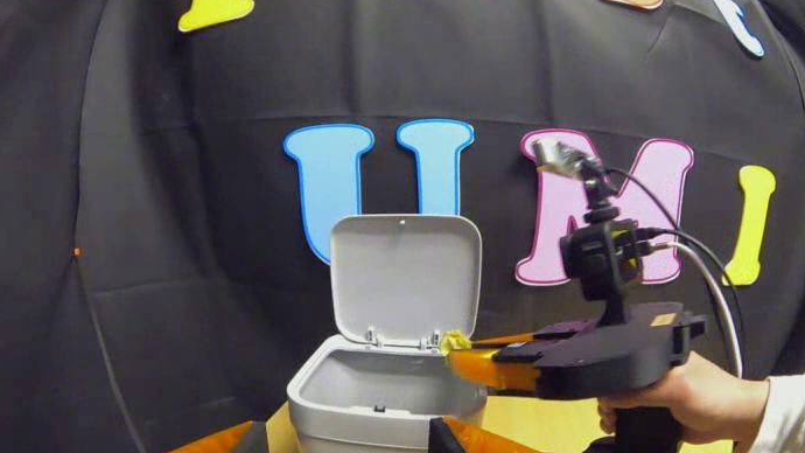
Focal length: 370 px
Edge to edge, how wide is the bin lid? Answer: 19.5 centimeters
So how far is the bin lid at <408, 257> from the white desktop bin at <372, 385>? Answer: 23.7 centimeters
